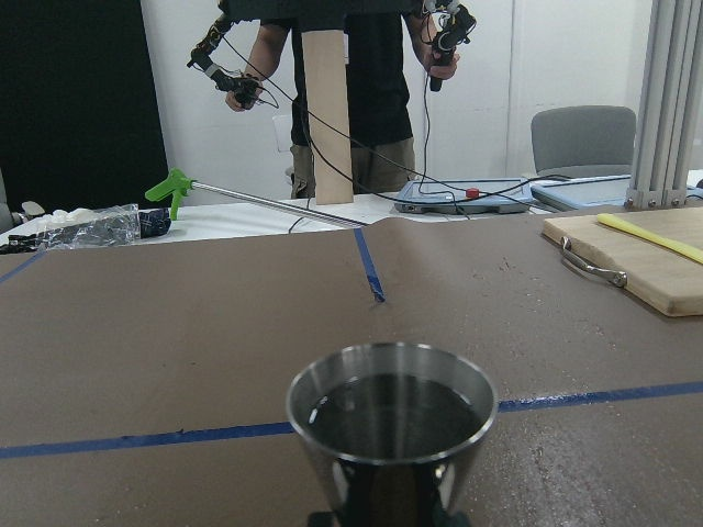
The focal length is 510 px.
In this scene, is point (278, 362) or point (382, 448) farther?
point (278, 362)

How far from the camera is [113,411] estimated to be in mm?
318

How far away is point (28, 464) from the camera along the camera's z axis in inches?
10.87

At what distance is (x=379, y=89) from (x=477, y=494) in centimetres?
141.7

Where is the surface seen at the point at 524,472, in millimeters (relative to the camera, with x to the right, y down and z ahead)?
(84, 101, 250)

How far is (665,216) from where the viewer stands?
579 mm

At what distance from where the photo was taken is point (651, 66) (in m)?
0.609

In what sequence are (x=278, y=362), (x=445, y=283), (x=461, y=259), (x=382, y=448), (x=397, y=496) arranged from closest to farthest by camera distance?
(x=397, y=496), (x=382, y=448), (x=278, y=362), (x=445, y=283), (x=461, y=259)

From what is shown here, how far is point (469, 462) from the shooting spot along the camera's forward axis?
155mm

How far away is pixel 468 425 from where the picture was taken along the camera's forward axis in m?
0.163

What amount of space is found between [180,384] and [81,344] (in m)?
0.120

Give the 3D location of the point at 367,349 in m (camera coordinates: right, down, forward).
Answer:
(0.006, 0.031, 0.187)

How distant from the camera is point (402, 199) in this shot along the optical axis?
1.146 metres

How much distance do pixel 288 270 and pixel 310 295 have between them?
0.075 meters

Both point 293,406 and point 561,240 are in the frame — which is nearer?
point 293,406

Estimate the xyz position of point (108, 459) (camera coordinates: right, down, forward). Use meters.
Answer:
(-0.132, 0.105, 0.277)

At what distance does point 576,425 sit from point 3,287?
1.835 ft

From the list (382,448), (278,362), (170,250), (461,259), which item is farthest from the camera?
(170,250)

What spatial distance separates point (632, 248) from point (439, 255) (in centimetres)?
18.4

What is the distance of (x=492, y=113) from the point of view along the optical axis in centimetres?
253.2

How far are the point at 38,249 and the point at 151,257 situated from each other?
0.400m

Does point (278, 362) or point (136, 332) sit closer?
point (278, 362)

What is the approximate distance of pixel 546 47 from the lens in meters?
2.449
